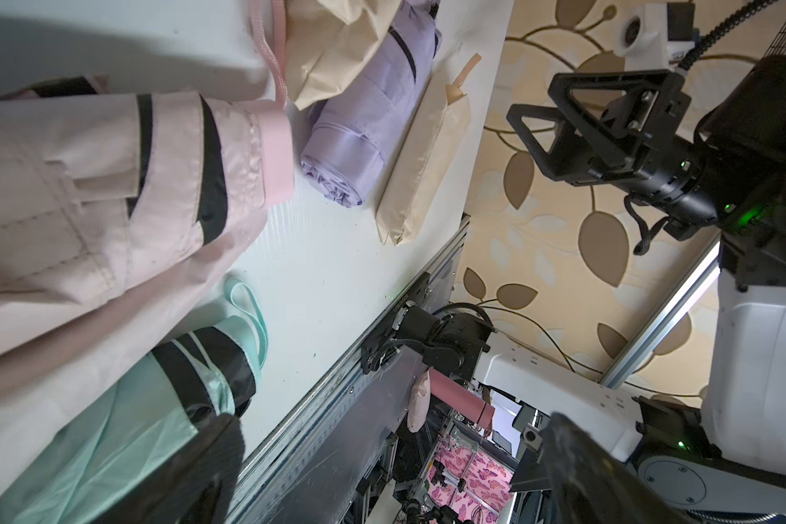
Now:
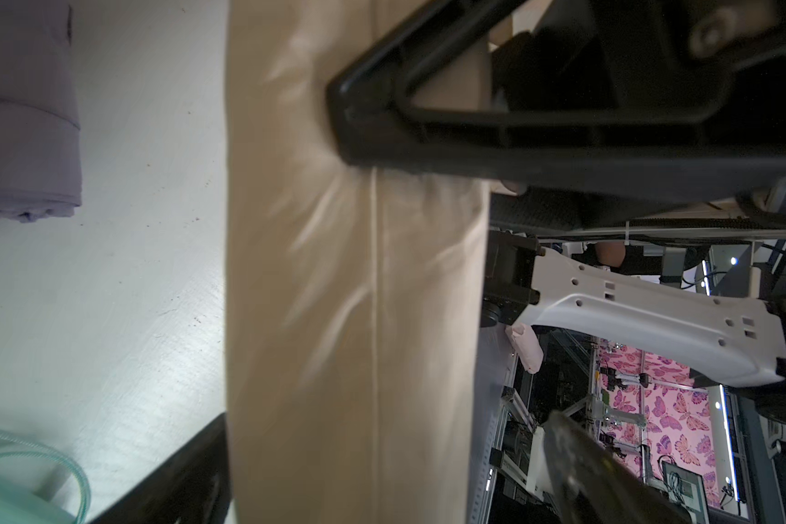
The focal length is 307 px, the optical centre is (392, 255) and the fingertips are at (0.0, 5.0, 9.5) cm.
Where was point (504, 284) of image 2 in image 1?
[471, 336]
